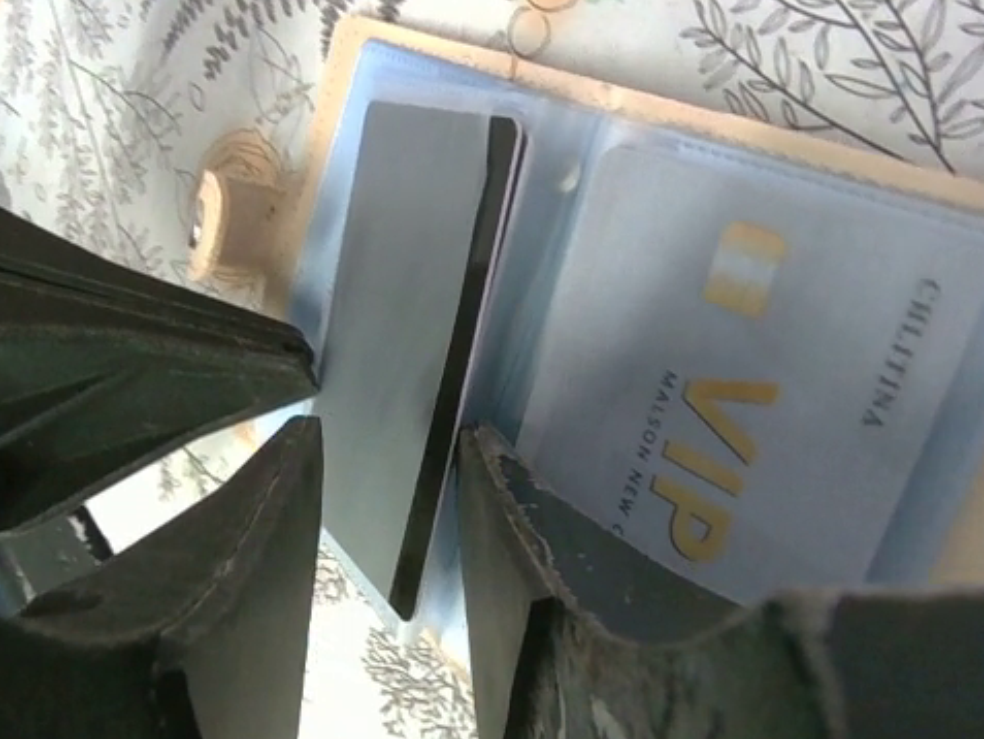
### If the pale VIP card at pixel 768,298 were turned to face toward the grey credit card at pixel 436,170, which way would it face in the image, left or right?
A. left
B. right
A.

### Would the pale VIP card at pixel 768,298 mostly fit inside a crop of the image's right half?
A. yes
B. no
A.

